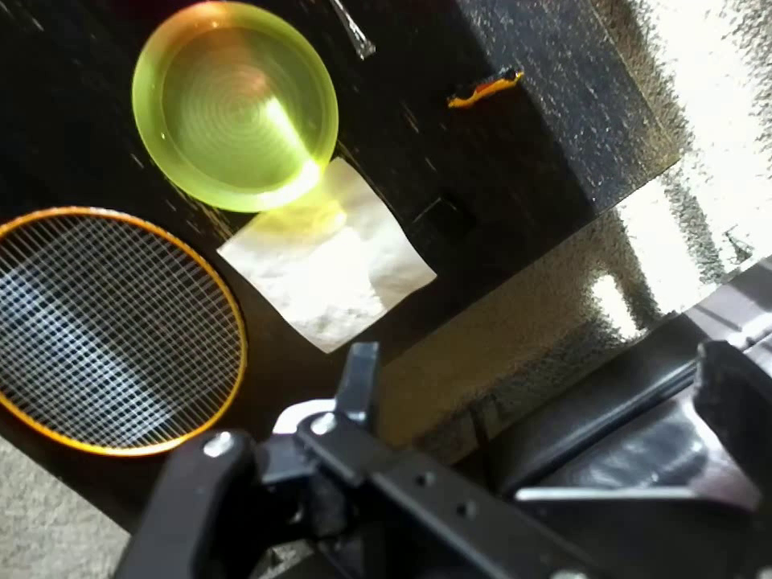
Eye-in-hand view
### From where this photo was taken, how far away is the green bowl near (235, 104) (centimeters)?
I'd estimate 55.6 centimeters.

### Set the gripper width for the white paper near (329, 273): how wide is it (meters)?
That'd be about 0.164 meters.

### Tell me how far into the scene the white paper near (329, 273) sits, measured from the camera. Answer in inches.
24.7 inches.

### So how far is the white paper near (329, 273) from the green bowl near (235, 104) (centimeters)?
It comes to 18.9 centimeters.

